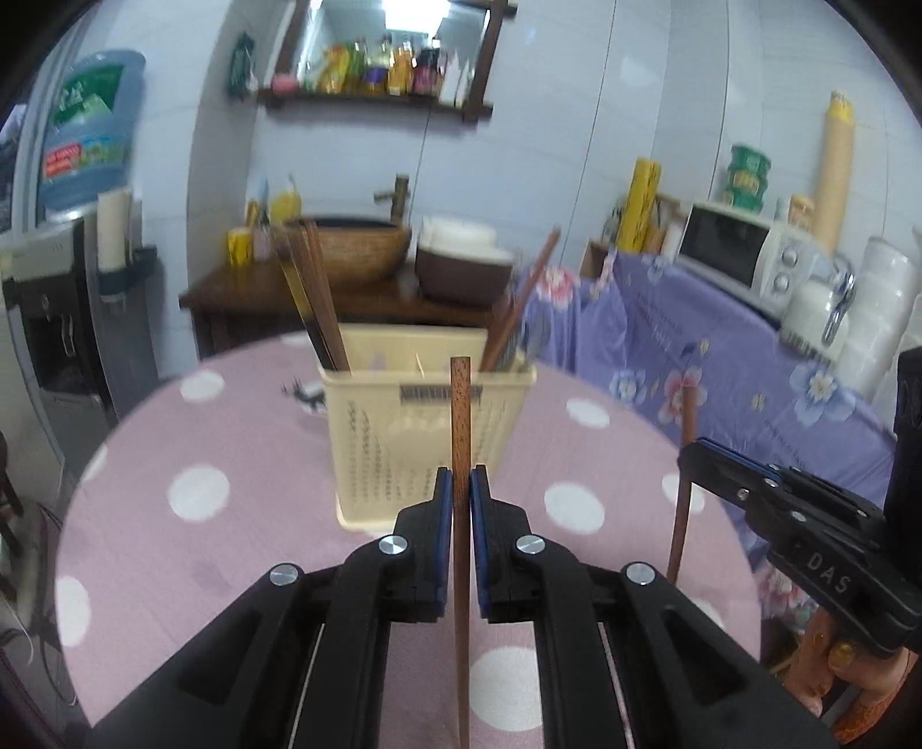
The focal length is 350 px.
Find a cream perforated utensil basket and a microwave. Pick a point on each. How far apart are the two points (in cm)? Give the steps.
Cream perforated utensil basket: pixel (389, 409), depth ≈ 21.5 cm
Microwave: pixel (750, 269), depth ≈ 65.4 cm
Offset in the image plane ≈ 86.0 cm
Depth offset = 65.4 − 21.5 = 43.9 cm
Straight-line distance = √(offset in the image plane² + depth offset²) = √(86.0² + 43.9²) = 96.6 cm
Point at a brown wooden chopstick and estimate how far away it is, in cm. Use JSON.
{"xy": [494, 347], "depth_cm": 27.4}
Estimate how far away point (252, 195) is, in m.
0.903
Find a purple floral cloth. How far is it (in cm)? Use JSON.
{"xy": [645, 331], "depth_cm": 93.1}
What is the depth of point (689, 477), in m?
0.135
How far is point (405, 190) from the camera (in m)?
0.971
